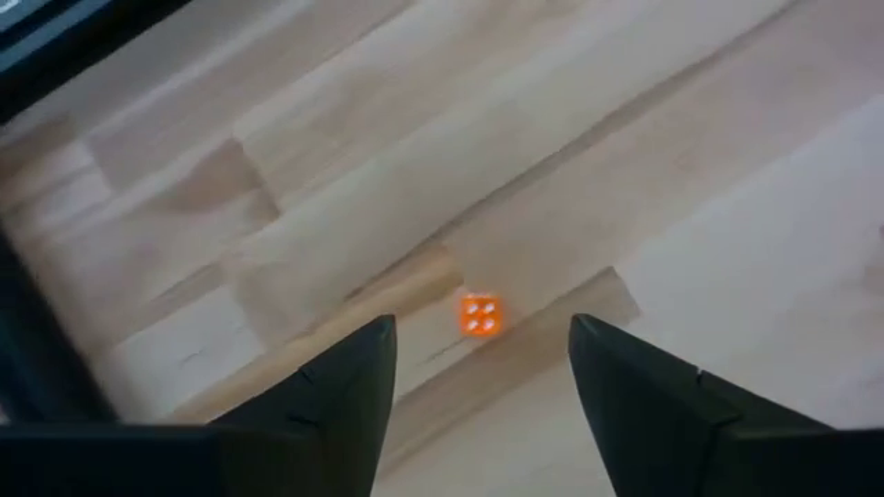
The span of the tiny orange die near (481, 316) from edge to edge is 1.6 centimeters.
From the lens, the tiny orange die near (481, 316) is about 16.6 centimeters away.
